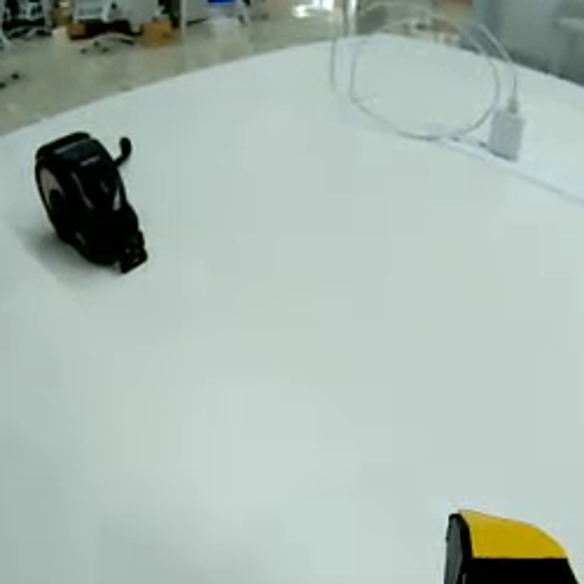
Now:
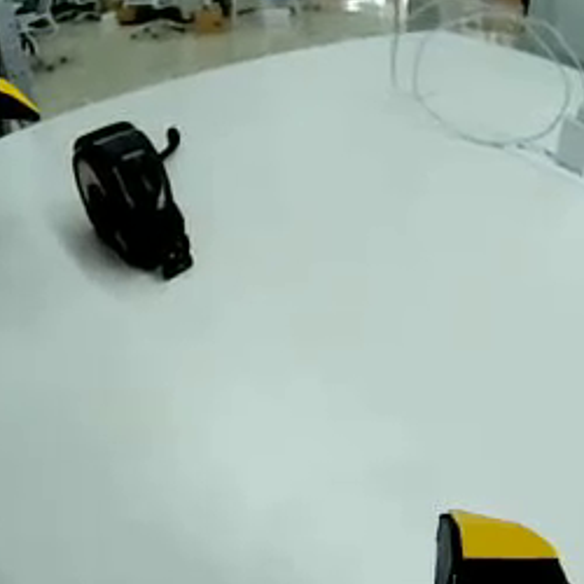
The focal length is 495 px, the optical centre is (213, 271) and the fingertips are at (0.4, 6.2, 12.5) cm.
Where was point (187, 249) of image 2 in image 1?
[142, 245]
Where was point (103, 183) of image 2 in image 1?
[64, 188]
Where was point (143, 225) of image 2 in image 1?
[101, 225]
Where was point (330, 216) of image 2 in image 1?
[273, 211]
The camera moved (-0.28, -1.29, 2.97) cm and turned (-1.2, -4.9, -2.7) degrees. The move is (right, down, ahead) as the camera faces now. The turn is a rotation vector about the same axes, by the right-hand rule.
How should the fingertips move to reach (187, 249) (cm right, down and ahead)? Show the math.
Match in image 1: (142, 245)
Lens distortion: small
Without the rotation = (142, 245) rotated by (1.2, 4.9, 2.7) degrees = (186, 233)
Disparity in y = 233 - 249 = -16 px
Pixels from centre = 233 - 271 = -38 px
Depth = (focal length × move down - pixels from centre × move ahead) / disparity = (495 × (-1.29) - (-38) × 2.97) / (-16) = (-638.55 - (-112.86)) / (-16) = -525.69 / (-16) = 32.9 cm
Right of the camera = (x - centre x) × depth / focal length = (187 - 213) × 32.9 / 495 = -1.7 cm
Down from the camera = (y - centre y) × depth / focal length = (249 - 271) × 32.9 / 495 = -1.5 cm
Offset = (right, down, depth) - fingertips = (-1.7, -1.5, 32.9) - (0.4, 6.2, 12.5) = (-2.1, -7.7, 20.4) cm
Between the fingers? no
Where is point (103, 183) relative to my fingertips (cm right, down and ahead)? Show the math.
Match in image 1: (64, 188)
Lens distortion: too large to triangulate
Depth ≈ 31.5 cm
Right of the camera ≈ -7.2 cm
Down from the camera ≈ -5.8 cm
Offset = (right, down, depth) - fingertips = (-7.2, -5.8, 31.5) - (0.4, 6.2, 12.5) = (-7.6, -12.0, 19.0) cm
Between the fingers? no
